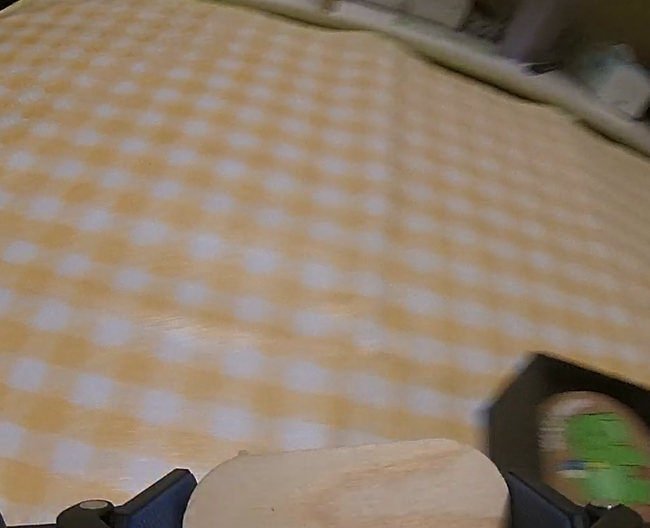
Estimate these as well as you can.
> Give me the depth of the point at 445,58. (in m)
around 0.601 meters
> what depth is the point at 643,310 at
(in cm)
around 41.3 centimeters
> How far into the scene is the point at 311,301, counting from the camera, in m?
around 0.324 meters
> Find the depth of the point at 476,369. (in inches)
around 12.8 inches
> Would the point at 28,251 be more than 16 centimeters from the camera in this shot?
yes
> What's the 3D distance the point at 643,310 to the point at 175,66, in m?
around 0.483 meters
